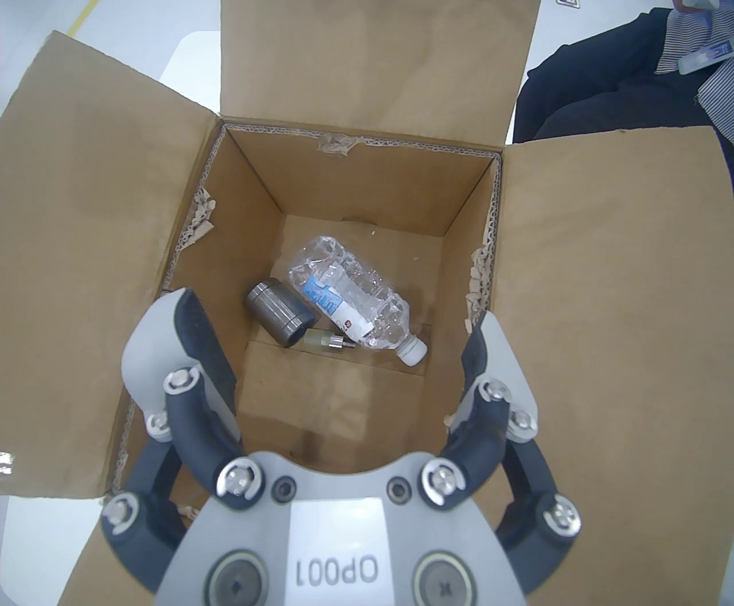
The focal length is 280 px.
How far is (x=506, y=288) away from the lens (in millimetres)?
170

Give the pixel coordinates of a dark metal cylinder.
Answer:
[281,317]

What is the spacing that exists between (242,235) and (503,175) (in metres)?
0.244

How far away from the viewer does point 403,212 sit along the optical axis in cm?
31.0

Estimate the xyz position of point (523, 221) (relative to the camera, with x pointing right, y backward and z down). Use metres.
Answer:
(0.113, -0.174, -0.050)

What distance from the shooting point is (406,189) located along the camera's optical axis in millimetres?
265

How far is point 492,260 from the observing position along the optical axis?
18.3cm

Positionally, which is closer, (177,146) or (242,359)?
(177,146)

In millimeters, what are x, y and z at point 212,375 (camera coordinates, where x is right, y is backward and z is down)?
(-45, -88, 25)

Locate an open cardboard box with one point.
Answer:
(367, 70)

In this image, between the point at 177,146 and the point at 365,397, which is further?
the point at 365,397

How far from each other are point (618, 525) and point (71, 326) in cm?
32.4

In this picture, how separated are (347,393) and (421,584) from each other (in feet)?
0.945

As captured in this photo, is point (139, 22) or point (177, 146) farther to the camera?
point (139, 22)

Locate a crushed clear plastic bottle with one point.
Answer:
(350, 306)

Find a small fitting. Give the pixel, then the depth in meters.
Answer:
[329, 341], 0.326 meters

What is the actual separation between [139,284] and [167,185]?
7.7 centimetres

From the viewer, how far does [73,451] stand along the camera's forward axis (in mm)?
163

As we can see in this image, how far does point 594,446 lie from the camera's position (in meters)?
0.128

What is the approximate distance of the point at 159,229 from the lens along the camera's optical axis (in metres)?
0.199

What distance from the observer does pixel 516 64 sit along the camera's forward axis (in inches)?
6.83
